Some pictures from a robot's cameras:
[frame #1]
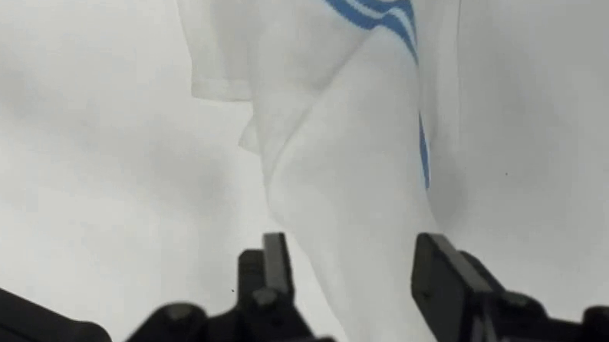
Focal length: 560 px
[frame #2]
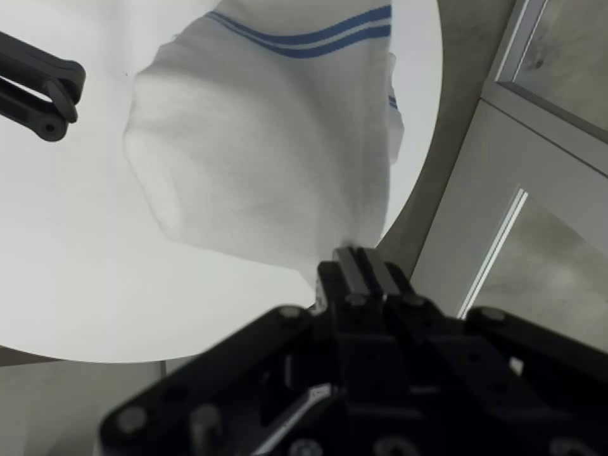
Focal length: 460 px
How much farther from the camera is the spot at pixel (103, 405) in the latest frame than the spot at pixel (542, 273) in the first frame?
1380 mm

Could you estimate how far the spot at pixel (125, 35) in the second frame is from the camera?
560 mm

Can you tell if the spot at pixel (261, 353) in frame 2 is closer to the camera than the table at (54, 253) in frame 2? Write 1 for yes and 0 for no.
1

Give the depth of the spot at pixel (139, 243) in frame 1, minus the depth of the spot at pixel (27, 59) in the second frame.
99 mm

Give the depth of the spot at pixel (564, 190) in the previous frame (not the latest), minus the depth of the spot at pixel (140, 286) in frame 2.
-362 mm

